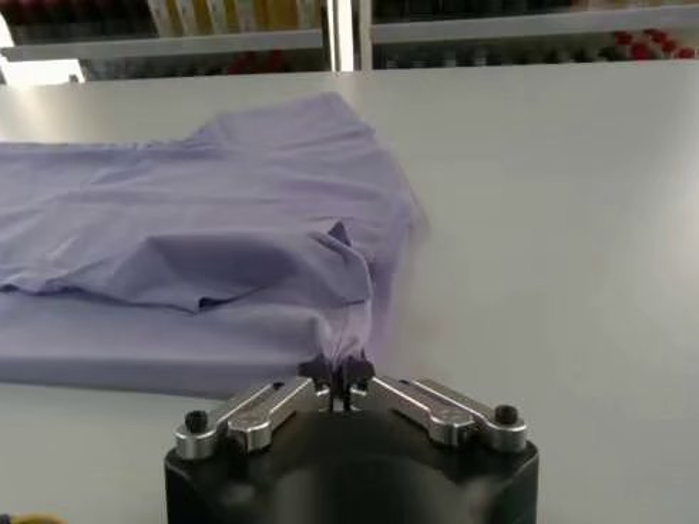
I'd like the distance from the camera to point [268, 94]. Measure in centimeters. It's 59.2 centimeters away.
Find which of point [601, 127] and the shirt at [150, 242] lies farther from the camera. It would be point [601, 127].
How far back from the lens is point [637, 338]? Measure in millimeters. Approximately 273 millimeters.
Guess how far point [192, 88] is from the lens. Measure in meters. Approximately 0.630 meters.
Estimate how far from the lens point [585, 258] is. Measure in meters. Around 0.326 meters.
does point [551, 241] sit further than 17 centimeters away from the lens yes
